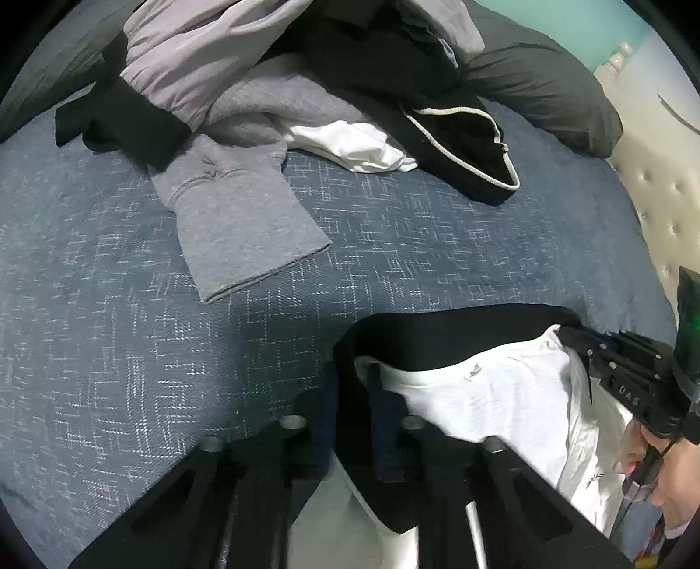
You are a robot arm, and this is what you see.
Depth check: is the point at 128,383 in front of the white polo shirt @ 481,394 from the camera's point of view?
yes
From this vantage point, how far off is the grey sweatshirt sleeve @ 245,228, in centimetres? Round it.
I'd say 14 cm.
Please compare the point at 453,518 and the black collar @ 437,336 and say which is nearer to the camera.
Should be the point at 453,518.
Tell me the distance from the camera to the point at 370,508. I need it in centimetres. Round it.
I'd estimate 10 cm.
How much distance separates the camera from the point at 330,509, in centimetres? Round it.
Its depth is about 10 cm.
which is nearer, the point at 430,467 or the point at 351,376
That's the point at 430,467.
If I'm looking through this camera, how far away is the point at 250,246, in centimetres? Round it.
I'd say 14 cm.
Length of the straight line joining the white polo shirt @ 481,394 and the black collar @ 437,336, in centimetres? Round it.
Looks like 5 cm.
